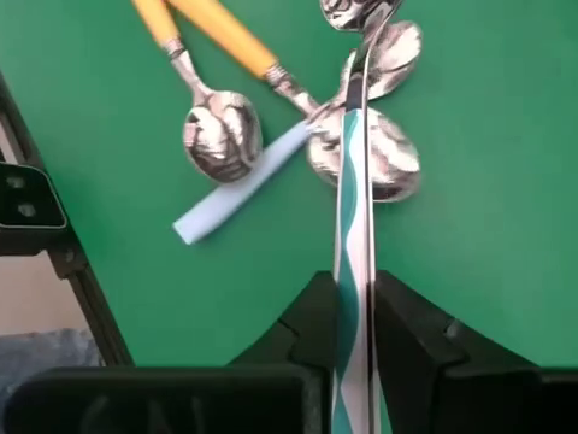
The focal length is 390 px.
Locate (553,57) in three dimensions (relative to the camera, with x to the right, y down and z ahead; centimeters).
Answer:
(12.9, -7.8, 18.2)

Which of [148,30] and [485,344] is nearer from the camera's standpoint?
[485,344]

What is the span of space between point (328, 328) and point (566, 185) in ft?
0.54

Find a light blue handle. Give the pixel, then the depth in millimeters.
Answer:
(241, 185), 206 millimeters

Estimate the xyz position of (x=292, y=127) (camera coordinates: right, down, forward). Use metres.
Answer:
(0.002, -0.048, 0.210)

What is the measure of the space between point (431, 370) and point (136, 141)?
0.711ft

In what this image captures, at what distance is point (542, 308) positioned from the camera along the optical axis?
17.3 cm

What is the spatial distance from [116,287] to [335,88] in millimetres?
165

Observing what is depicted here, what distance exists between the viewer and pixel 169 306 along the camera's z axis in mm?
218

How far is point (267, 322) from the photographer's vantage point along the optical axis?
0.668 feet

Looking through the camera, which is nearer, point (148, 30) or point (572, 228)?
point (572, 228)

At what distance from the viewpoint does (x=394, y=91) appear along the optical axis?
0.20 metres

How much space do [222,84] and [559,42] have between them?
0.17m

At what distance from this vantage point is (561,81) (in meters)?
0.18

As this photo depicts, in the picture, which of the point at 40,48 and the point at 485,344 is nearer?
the point at 485,344

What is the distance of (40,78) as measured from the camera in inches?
10.01

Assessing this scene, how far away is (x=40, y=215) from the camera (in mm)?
222

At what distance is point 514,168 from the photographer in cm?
18.1
